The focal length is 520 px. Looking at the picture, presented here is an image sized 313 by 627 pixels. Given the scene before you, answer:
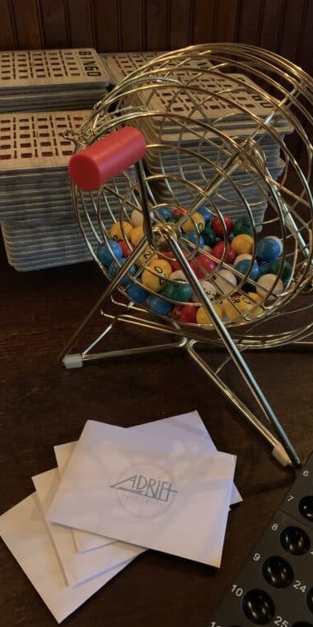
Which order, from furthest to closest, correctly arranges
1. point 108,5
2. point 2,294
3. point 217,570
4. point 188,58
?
1. point 108,5
2. point 2,294
3. point 188,58
4. point 217,570

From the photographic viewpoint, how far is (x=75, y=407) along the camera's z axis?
56 cm

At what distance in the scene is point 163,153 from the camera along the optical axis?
0.68m

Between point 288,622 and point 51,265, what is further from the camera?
point 51,265

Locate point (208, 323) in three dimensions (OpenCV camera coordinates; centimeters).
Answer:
(6, 1, 55)

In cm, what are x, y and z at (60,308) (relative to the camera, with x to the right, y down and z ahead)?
(-13, -1, 68)

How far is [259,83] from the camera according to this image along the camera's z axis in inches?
39.5

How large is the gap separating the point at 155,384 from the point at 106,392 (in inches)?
2.2

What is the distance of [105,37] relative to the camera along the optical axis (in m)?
0.88

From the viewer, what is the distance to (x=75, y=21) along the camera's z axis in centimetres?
85

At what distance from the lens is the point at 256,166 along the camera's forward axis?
425 millimetres

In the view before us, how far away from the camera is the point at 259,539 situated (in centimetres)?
40

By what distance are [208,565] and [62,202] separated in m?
0.45

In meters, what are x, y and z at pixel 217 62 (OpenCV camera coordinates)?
(0.11, -0.45, 0.93)

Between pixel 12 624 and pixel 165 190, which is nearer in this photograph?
pixel 12 624

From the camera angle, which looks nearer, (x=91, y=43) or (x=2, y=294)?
(x=2, y=294)

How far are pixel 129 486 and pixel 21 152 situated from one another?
425mm

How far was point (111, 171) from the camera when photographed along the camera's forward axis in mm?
346

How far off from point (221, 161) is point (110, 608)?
59 cm

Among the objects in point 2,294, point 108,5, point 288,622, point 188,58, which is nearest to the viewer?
point 288,622

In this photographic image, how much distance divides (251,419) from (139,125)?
0.43 metres

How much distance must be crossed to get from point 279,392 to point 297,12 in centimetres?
72

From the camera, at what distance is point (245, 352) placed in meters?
0.63
